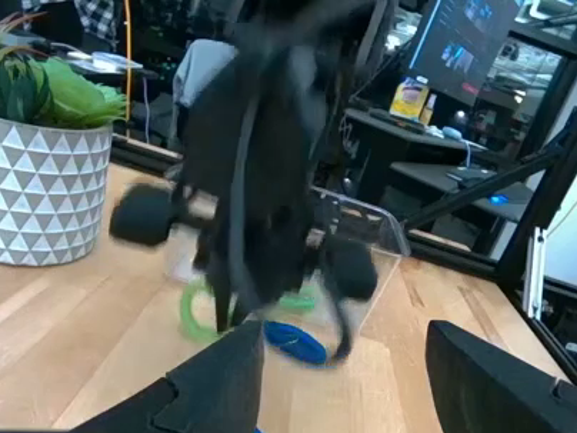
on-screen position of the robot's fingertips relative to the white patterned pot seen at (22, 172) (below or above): below
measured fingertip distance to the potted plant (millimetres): 365
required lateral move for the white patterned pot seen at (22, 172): left
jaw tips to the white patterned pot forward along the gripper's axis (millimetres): 271
